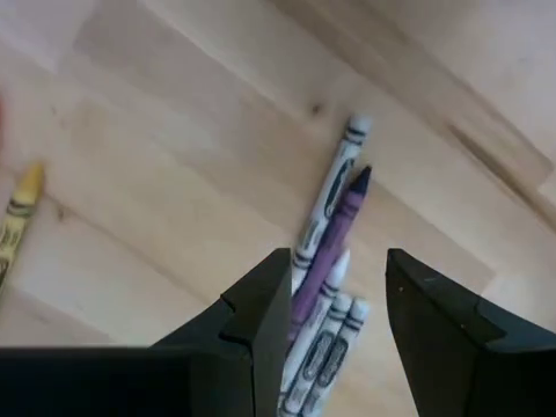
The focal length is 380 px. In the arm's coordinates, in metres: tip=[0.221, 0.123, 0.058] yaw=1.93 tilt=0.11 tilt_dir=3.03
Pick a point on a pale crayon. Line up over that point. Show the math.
Pale crayon: at (360, 122)
Going straight down, the gripper lands at: (327, 211)
Gap right in the picture ≈ 0.015 m
Gap up in the picture ≈ 0.039 m
Picture right, in the arm's axes = (cos(yaw), sin(yaw)) = (cos(1.93), sin(1.93)) = (-0.352, 0.936)
Picture up, in the arm's axes = (-sin(yaw), cos(yaw)) = (-0.936, -0.352)
Move = gap right × picture right + gap up × picture up = 0.015 × (-0.352, 0.936) + 0.039 × (-0.936, -0.352) = (-0.042, 0.000) m
Goal = tip + move = (0.221, 0.123) + (-0.042, 0.000) = (0.179, 0.123) m
Distance to move = √((-0.042)² + 0.000²) = 0.042 m
Lined up to begin with (within 0.02 m)? 0.042 ≥ 0.02, so no
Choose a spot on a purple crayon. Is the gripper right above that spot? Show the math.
Purple crayon: at (342, 219)
Going straight down, the gripper lands at: (327, 211)
Gap right in the picture ≈ 0.007 m
Gap up in the picture ≈ -0.004 m
Picture right, in the arm's axes = (cos(yaw), sin(yaw)) = (cos(1.93), sin(1.93)) = (-0.352, 0.936)
Picture up, in the arm's axes = (-sin(yaw), cos(yaw)) = (-0.936, -0.352)
Move = gap right × picture right + gap up × picture up = 0.007 × (-0.352, 0.936) + (-0.004) × (-0.936, -0.352) = (0.001, 0.008) m
Goal = tip + move = (0.221, 0.123) + (0.001, 0.008) = (0.222, 0.131) m
Distance to move = √(0.001² + 0.008²) = 0.008 m
Lined up (within 0.02 m)? 0.008 < 0.02, so yes
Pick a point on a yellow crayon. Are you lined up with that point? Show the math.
Yellow crayon: at (20, 209)
Going straight down, the gripper lands at: (327, 211)
Gap right in the picture ≈ -0.130 m
Gap up in the picture ≈ 0.004 m
Picture right, in the arm's axes = (cos(yaw), sin(yaw)) = (cos(1.93), sin(1.93)) = (-0.352, 0.936)
Picture up, in the arm's axes = (-sin(yaw), cos(yaw)) = (-0.936, -0.352)
Move = gap right × picture right + gap up × picture up = -0.130 × (-0.352, 0.936) + 0.004 × (-0.936, -0.352) = (0.042, -0.123) m
Goal = tip + move = (0.221, 0.123) + (0.042, -0.123) = (0.263, 0.000) m
Distance to move = √(0.042² + (-0.123)²) = 0.130 m
Lined up (within 0.02 m)? 0.130 ≥ 0.02, so no
